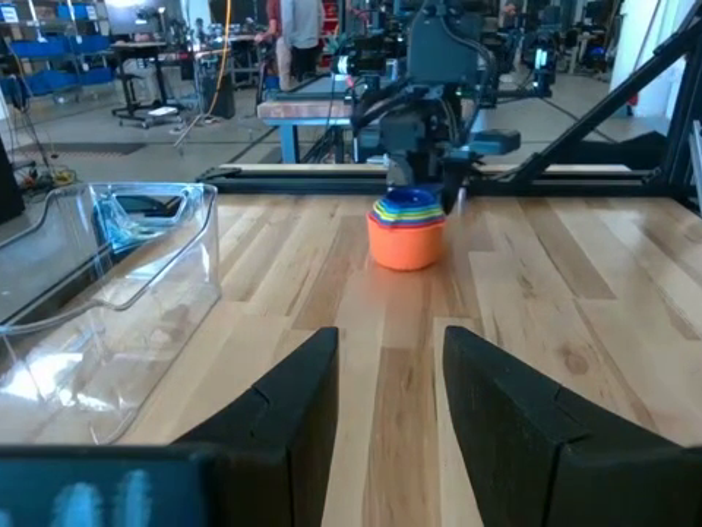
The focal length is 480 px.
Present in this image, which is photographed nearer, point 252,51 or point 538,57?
point 538,57

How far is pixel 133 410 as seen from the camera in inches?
13.37

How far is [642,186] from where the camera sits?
0.70m

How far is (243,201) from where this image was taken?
2.460 feet

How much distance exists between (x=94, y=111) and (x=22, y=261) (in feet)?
18.57

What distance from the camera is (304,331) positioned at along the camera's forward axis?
42.3cm

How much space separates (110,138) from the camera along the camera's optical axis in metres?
4.60

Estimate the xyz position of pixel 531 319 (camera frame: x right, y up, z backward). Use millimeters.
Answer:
(164, -51, -427)

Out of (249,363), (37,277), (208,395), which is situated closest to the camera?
(208,395)

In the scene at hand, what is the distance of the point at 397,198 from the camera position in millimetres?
520

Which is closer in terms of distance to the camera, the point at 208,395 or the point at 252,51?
the point at 208,395

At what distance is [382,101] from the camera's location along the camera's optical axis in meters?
0.50

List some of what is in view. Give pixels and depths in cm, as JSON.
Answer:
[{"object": "measuring cups", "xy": [405, 232], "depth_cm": 50.1}]

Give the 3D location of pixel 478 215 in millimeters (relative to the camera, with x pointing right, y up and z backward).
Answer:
(179, 66, -663)

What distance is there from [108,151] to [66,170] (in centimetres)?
56.0

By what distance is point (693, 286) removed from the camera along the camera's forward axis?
0.47 m

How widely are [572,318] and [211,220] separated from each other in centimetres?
33.6

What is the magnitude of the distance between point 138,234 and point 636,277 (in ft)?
1.75
